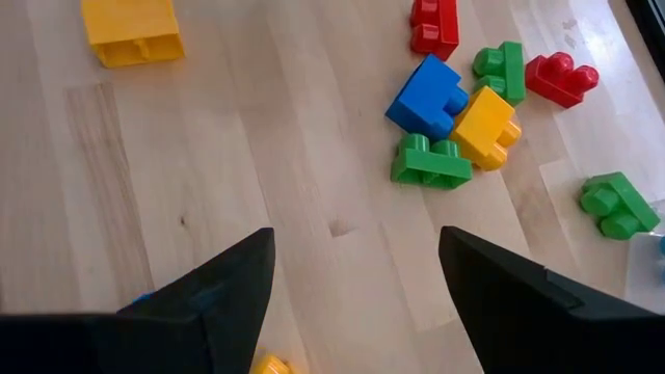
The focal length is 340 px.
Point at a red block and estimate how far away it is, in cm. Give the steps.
Pixel: (559, 82)
Opposite edges: (530, 62), (585, 91)
Span in pixels = √((585 - 530)² + (91 - 62)²) = 62 px
Physical span ≈ 6.3 cm
Distance = focal length · physical span / span in pixels = 340 · 6.3 / 62 = 34.5 cm
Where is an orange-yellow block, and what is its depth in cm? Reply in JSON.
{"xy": [130, 25], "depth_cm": 25.1}
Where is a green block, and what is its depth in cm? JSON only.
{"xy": [613, 202], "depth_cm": 33.4}
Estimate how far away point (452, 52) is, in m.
0.335
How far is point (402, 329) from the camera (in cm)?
28.4
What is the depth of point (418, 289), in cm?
29.5
